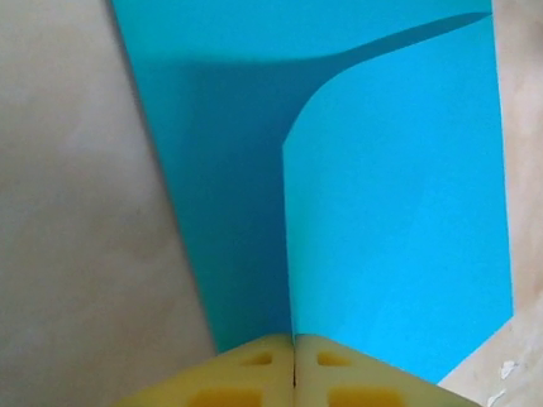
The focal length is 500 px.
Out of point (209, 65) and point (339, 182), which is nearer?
point (209, 65)

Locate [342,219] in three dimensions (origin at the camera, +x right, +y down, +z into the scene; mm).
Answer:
(15, 3, 108)

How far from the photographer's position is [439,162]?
0.123 meters

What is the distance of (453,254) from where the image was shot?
0.438ft

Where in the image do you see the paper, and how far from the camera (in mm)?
(313,23), 95 mm

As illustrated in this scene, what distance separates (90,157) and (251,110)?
3.0 centimetres

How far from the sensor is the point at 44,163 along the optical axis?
0.074m

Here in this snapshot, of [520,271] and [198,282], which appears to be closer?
[198,282]

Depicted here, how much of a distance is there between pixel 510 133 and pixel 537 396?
10.3 cm

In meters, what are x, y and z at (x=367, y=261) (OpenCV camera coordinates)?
(0.022, 0.013, 0.115)

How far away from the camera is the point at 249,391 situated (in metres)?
0.073

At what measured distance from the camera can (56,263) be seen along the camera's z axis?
7.7 centimetres

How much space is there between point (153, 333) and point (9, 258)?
0.027m

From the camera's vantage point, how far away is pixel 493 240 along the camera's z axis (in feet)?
0.472

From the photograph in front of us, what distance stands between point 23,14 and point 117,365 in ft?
0.187

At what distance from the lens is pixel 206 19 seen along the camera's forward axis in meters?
0.083

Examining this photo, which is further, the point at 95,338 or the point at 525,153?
the point at 525,153

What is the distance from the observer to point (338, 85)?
10.1 cm
